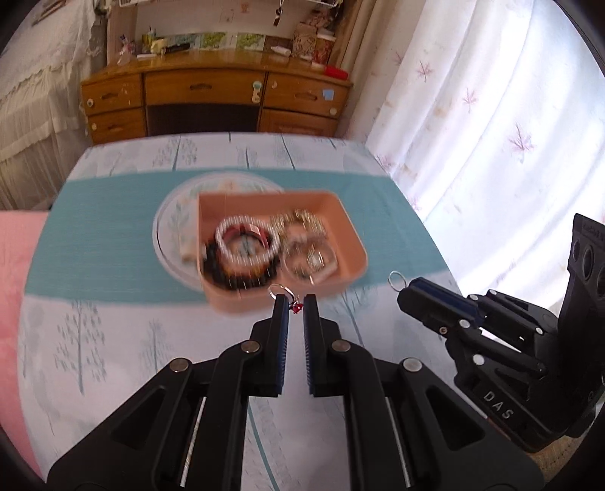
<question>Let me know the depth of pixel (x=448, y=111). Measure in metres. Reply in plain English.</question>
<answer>The estimated depth of pixel (x=448, y=111) from the camera is 0.397 m.</answer>
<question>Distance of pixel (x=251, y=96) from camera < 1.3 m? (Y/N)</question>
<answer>Y</answer>
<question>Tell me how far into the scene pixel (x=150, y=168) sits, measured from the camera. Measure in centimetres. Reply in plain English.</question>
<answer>Pixel (x=150, y=168) appears at a camera distance of 32.6 cm.</answer>
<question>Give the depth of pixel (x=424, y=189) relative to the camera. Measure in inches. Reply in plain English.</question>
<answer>From where the picture was taken, pixel (x=424, y=189) is about 21.6 in away.</answer>
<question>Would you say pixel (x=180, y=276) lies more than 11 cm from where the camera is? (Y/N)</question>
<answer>Y</answer>
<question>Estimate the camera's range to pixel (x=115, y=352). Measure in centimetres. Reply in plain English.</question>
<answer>In this image, the depth of pixel (x=115, y=352) is roughly 15.9 cm.</answer>
